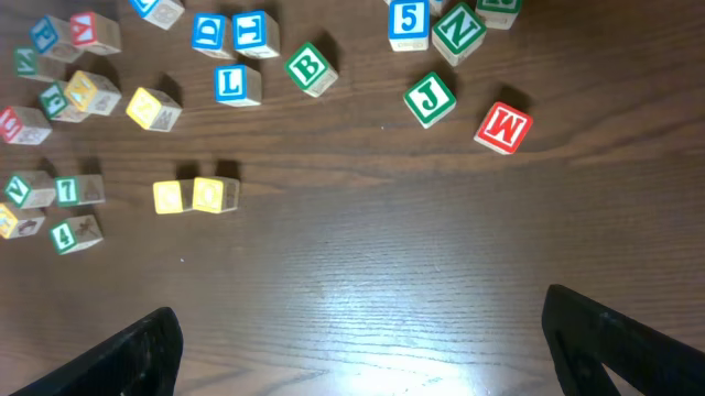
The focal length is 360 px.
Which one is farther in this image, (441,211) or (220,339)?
(220,339)

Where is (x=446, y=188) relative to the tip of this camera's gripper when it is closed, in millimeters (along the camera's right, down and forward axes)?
(84, -41, 212)

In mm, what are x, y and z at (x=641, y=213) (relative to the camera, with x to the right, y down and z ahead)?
(226, 14, 273)

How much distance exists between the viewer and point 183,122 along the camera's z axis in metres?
0.361

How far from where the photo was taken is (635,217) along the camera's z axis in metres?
0.275

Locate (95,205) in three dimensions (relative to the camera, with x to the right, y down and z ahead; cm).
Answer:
(-28.4, 1.0, 39.7)

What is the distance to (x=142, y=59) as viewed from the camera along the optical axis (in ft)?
1.203

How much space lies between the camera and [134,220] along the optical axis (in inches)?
15.19

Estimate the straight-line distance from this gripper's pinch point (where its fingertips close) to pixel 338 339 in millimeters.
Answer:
267

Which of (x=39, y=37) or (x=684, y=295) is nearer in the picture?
(x=684, y=295)

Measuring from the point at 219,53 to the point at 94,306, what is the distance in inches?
12.81

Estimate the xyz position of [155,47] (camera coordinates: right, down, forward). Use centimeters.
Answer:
(-19.7, -15.1, 36.2)

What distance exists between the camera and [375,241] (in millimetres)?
325

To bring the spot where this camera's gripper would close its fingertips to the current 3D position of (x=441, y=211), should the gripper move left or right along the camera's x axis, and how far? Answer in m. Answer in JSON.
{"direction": "right", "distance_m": 0.080}

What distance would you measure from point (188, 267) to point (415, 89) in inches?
11.34

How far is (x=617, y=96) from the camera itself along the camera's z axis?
271 millimetres

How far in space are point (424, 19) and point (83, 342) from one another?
505 mm

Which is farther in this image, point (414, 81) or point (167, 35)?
point (167, 35)

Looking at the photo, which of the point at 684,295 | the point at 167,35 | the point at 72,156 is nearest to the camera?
the point at 684,295

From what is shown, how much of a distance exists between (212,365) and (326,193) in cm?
22.7

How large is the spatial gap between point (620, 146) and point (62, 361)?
626mm

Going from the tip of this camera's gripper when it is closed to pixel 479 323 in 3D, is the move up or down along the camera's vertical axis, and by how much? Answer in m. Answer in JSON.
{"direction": "down", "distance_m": 0.076}

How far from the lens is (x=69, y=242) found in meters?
0.372

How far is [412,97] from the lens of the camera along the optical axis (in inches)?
10.93

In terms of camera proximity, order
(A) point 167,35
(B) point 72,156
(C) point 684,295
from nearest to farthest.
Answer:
(C) point 684,295 < (A) point 167,35 < (B) point 72,156

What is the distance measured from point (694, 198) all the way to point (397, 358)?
0.268 metres

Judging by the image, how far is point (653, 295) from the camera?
0.276 m
